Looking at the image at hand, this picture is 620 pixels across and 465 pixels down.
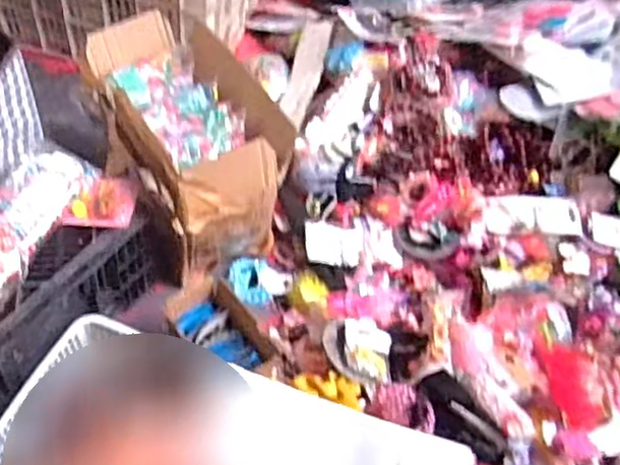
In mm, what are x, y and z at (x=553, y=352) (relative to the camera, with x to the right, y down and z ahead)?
(303, 154, 941)

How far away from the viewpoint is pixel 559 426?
894 mm

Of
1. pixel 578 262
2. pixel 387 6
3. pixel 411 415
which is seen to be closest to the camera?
pixel 411 415

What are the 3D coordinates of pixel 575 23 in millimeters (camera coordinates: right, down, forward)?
(464, -380, 1298)

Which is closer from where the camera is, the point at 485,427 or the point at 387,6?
the point at 485,427

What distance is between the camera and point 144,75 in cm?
96.4

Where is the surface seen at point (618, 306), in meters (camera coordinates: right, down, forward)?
(0.447, 0.108, 1.104)

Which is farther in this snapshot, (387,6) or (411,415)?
(387,6)

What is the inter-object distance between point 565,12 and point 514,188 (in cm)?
37.4

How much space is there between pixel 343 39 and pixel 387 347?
591 millimetres

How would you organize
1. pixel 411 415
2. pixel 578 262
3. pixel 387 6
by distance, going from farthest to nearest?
pixel 387 6 > pixel 578 262 > pixel 411 415

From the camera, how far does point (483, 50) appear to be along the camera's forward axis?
48.83 inches

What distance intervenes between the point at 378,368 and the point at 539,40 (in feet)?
2.21

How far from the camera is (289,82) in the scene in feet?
4.13

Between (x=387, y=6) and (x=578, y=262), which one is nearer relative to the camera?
(x=578, y=262)

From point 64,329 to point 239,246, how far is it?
296 mm

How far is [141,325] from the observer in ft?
3.15

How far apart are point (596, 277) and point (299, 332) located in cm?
45.1

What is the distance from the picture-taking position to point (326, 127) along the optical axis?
1.12 meters

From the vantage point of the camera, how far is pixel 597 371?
37.29 inches

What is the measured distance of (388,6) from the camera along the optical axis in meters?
1.34

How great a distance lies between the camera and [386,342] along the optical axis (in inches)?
36.91

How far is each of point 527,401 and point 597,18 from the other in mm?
742
